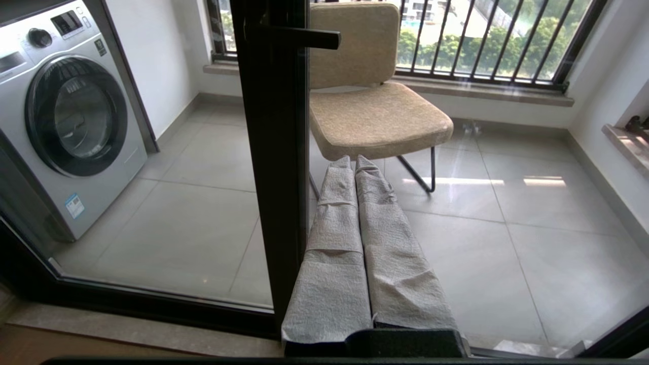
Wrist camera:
In this picture, how far from the camera is the spot at pixel (219,300) (feet)? Answer in JSON.
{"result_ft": 3.8}
In this picture, how far from the camera is the spot at pixel (385,24) (feet)? Answer in JSON.
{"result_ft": 5.3}
In this picture, how far from the camera is the spot at pixel (419,119) (feet)? Answer in JSON.
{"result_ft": 4.9}
In this picture, how far from the camera is the spot at pixel (569,153) (feet)? Answer in JSON.
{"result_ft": 6.6}
In this picture, how far from the camera is the spot at pixel (203,81) (feet)? Answer in JSON.
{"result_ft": 7.2}
In this picture, how far from the camera is the spot at pixel (467,242) (feet)? Answer in JSON.
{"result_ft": 4.9}
